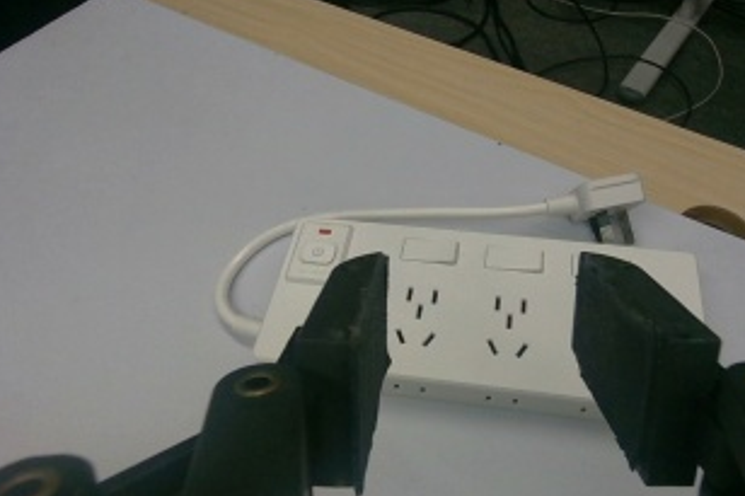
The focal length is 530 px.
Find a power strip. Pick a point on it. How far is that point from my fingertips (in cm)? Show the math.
Where the fingertips would meet: pixel (476, 293), depth: about 11.2 cm
Power strip: pixel (480, 284), depth: about 26.5 cm
Forward = object depth - fingertip depth = 26.5 - 11.2 = 15.3 cm
Right of the fingertips: about 1.4 cm
Down from the fingertips: about 0.4 cm
Distance = sqrt(forward^2 + right^2 + down^2) = sqrt(15.3^2 + 1.4^2 + 0.4^2) = 15.4 cm
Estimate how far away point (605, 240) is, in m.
0.294
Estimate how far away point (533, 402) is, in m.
0.243
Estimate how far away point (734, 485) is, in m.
0.065
